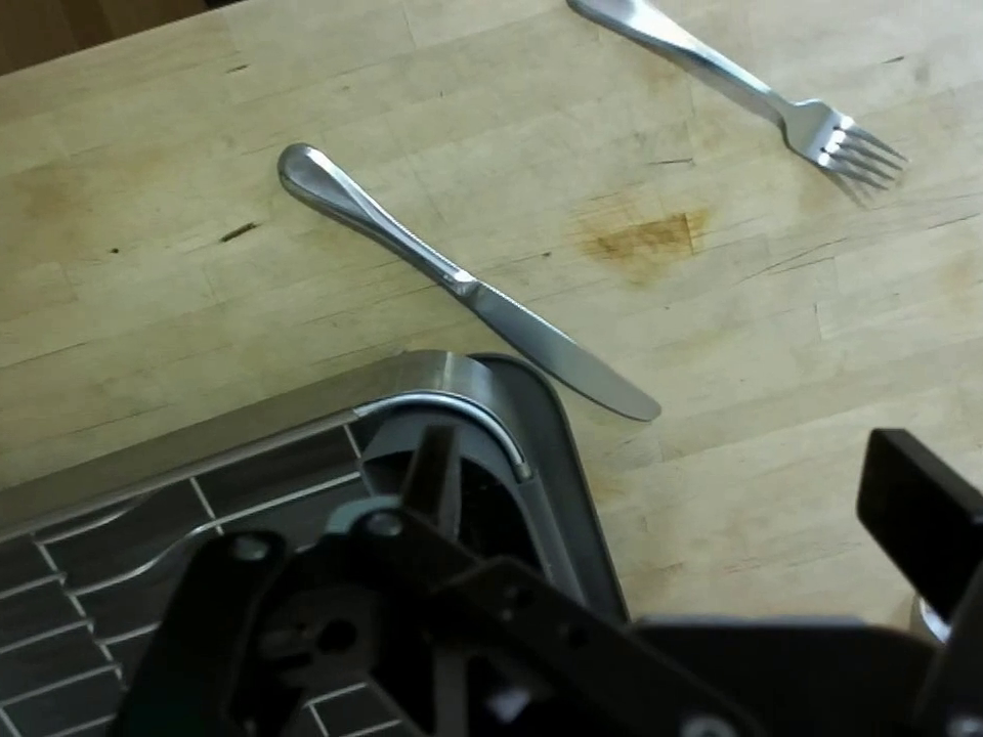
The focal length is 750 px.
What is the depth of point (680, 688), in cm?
7.4
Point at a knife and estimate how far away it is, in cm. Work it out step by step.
Position in the image: (317, 182)
Edges: (280, 155), (656, 416)
Size in pixels = sqrt((656 - 280)^2 + (416 - 155)^2) = 458 px
True size ≈ 24.9 cm
Distance = focal length * true size / size in pixels = 750 * 24.9 / 458 = 40.8 cm
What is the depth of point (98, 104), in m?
0.379
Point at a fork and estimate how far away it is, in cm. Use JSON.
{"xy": [826, 139], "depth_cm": 39.2}
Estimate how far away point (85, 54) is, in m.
0.372
